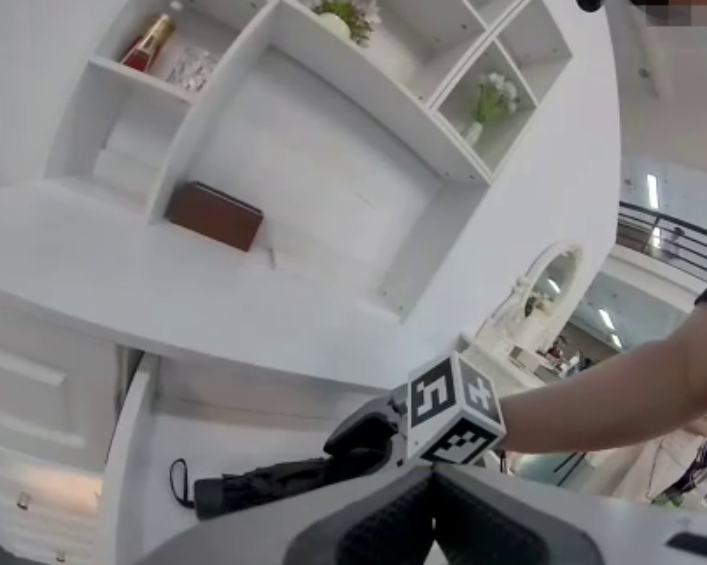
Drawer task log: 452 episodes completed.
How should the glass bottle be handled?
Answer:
Grip it gently around the body and keep it upright, since glass can break.
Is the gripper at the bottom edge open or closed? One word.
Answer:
Closed
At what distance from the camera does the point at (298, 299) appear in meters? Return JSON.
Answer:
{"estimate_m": 0.559}
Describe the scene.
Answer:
A white desk with built-in shelves holds a brown box, a bottle and vases of flowers. Below the desktop, a gloved or gripper-like hand with a marker cube reaches toward a black folded umbrella in an open drawer. A white oval mirror and a railing are visible in the background on the right.
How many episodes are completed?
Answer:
The log says 452 episodes are completed.
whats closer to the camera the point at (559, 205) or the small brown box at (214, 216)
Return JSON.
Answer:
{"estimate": "small brown box at (214, 216)"}
